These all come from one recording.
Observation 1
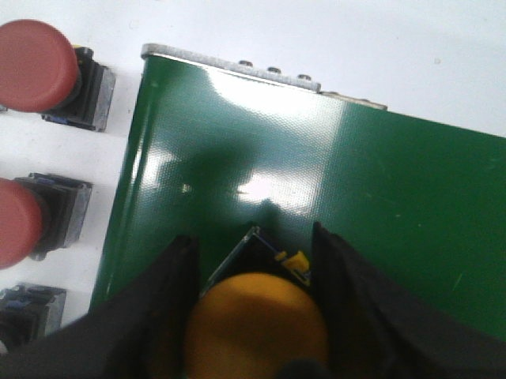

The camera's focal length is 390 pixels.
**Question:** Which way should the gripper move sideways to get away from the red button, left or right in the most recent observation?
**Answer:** right

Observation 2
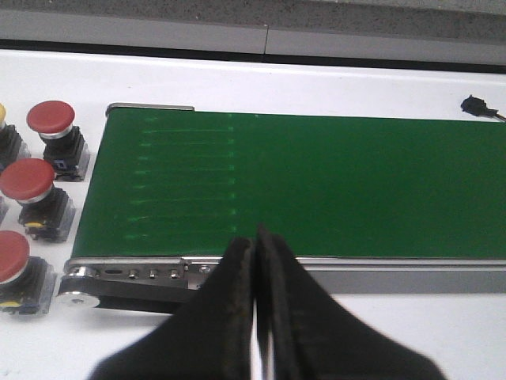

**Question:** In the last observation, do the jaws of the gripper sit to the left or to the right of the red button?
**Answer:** right

